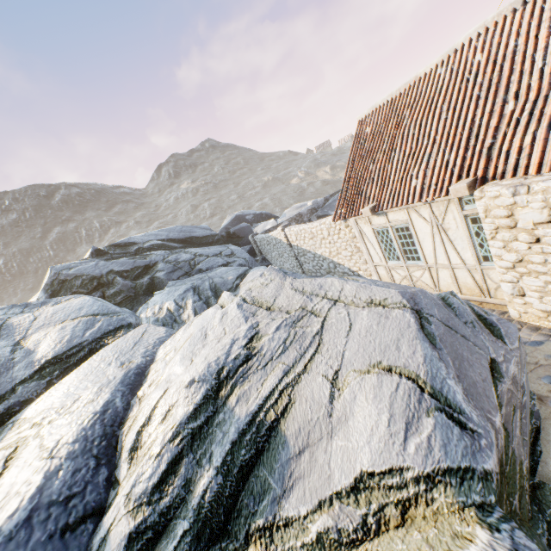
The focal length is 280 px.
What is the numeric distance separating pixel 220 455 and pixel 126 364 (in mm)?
3655

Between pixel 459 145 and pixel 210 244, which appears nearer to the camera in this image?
pixel 459 145

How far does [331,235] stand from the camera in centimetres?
1200

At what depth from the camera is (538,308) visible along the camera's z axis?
545cm

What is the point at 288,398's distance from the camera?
314 cm

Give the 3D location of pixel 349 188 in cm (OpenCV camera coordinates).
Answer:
(276, -321, 1023)

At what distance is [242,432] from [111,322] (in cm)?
716

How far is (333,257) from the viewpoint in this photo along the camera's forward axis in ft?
42.4

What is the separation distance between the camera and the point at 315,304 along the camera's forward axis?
4.05 metres

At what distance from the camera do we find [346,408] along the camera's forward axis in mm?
2721

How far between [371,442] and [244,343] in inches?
81.0

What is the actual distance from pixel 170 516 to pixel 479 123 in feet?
28.4

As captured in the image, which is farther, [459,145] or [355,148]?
[355,148]

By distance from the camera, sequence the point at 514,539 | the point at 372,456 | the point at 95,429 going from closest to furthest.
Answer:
1. the point at 514,539
2. the point at 372,456
3. the point at 95,429

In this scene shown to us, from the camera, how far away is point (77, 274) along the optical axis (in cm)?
1570

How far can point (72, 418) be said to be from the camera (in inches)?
174

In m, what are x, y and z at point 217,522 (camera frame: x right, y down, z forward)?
(-0.56, 2.36, 2.64)

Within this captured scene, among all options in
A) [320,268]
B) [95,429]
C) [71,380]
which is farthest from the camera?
[320,268]

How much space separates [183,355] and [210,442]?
1.71 meters

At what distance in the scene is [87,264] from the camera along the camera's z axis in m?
16.4

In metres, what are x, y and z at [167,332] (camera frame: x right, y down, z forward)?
(-2.69, 1.42, 6.86)

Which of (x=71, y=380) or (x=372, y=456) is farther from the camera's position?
(x=71, y=380)

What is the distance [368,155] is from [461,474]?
32.3 feet
